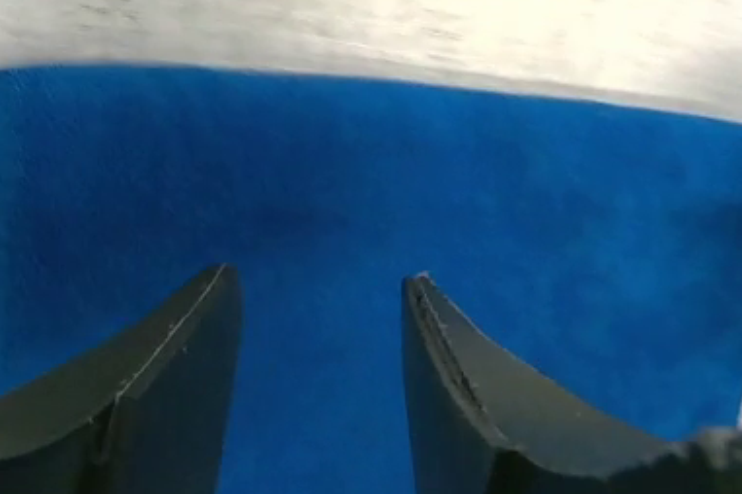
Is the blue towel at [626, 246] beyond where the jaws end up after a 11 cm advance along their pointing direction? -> Nope
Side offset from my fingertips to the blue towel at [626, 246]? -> 9.5 cm right
